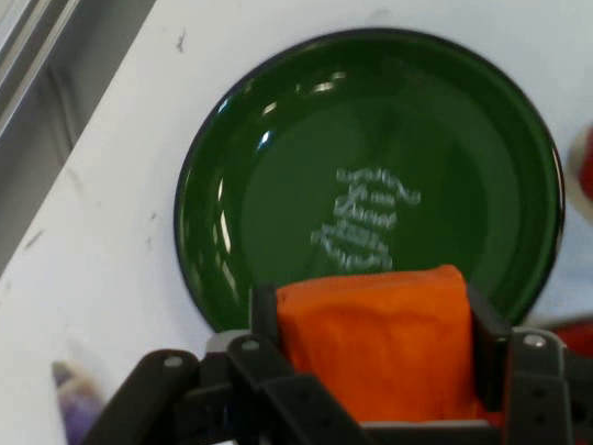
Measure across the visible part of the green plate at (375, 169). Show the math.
True size ≈ 22.2 cm
Edges: (178, 183), (560, 173)
Size in pixels = sqrt((560 - 178)^2 + (183 - 173)^2) = 382 px
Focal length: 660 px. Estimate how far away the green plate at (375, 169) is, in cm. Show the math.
Depth = focal length * true size / size in pixels = 660 * 22.2 / 382 = 38.4 cm
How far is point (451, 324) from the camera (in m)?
0.16
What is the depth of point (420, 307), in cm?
15.7
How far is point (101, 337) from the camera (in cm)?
45.8
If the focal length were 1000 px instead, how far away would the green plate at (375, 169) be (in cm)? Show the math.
Depth = focal length * true size / size in pixels = 1000 * 22.2 / 382 = 58.1 cm
